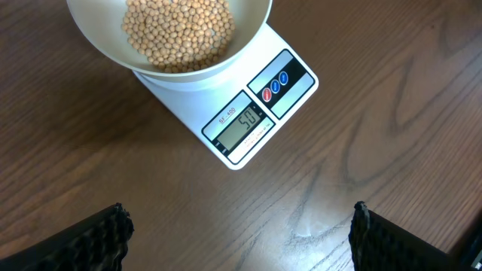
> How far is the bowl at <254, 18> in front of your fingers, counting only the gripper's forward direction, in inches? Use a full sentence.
The axial distance from the jaws to the bowl at <254, 18> is 7.1 in.
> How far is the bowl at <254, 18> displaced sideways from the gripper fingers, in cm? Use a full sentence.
To be in line with the bowl at <254, 18>, the fingertips should slide 1.1 cm to the right.
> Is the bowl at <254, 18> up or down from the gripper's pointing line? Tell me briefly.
Go up.
